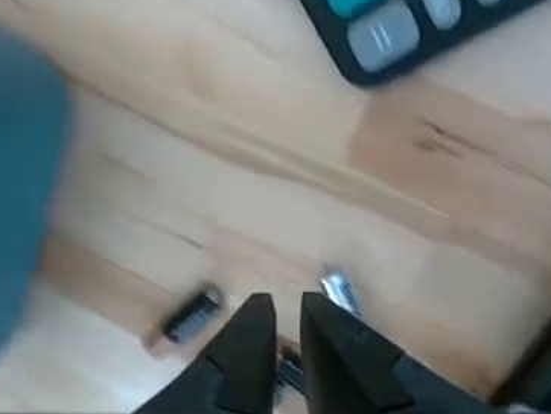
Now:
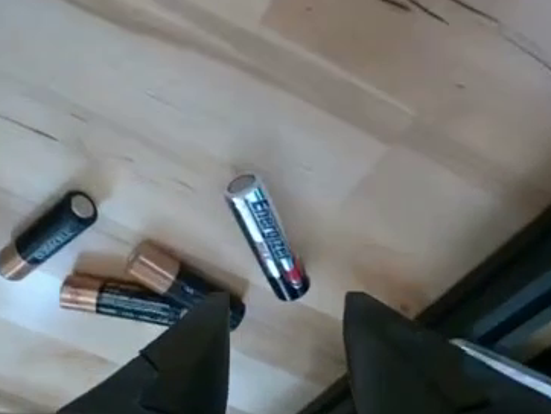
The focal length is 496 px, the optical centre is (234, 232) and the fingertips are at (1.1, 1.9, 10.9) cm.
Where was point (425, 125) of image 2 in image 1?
[463, 228]
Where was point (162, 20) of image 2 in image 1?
[277, 165]
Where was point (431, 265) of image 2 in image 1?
[489, 343]
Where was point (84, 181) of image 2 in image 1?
[215, 277]
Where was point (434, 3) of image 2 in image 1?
[452, 146]
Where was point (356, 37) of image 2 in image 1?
[403, 168]
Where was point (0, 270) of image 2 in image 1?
[149, 349]
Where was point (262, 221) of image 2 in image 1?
[345, 299]
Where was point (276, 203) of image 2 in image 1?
[357, 290]
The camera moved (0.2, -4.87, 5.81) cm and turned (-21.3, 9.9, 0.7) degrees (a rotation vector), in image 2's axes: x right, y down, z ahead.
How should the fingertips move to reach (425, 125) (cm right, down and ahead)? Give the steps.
Same point in image 1: (463, 228)
Lens distortion: small
With the camera's turn undone = (463, 228) rotated by (21.3, -9.9, -0.7) degrees = (377, 38)
Parallax in y = 38 − 125 = -87 px
Pixels from centre = 38 − 232 = -194 px
Depth = (focal length × move down − pixels from centre × move ahead) ÷ parallax = (496 × (-4.87) − (-194) × 5.81) ÷ (-87) = (-2415.52 − (-1127.14)) ÷ (-87) = -1288.38 ÷ (-87) = 14.8 cm
Right of the camera = (x − centre x) × depth ÷ focal length = (425 − 234) × 14.8 ÷ 496 = 5.7 cm
Down from the camera = (y − centre y) × depth ÷ focal length = (125 − 232) × 14.8 ÷ 496 = -3.2 cm
Offset = (right, down, depth) − fingertips = (5.7, -3.2, 14.8) − (1.1, 1.9, 10.9) = (4.6, -5.1, 3.9) cm
Is that point where the fingertips would close? no
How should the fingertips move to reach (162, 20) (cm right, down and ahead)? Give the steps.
Same point in image 1: (277, 165)
Lens distortion: small
With the camera's turn undone = (277, 165) rotated by (21.3, -9.9, -0.7) degrees = (188, -43)
Parallax in y = -43 − 20 = -63 px
Pixels from centre = -43 − 232 = -275 px
Depth = (focal length × move down − pixels from centre × move ahead) ÷ parallax = (496 × (-4.87) − (-275) × 5.81) ÷ (-63) = (-2415.52 − (-1597.75)) ÷ (-63) = -817.77 ÷ (-63) = 13.0 cm
Right of the camera = (x − centre x) × depth ÷ focal length = (162 − 234) × 13.0 ÷ 496 = -1.9 cm
Down from the camera = (y − centre y) × depth ÷ focal length = (20 − 232) × 13.0 ÷ 496 = -5.6 cm
Offset = (right, down, depth) − fingertips = (-1.9, -5.6, 13.0) − (1.1, 1.9, 10.9) = (-3.0, -7.5, 2.1) cm
Is that point where the fingertips would close? no
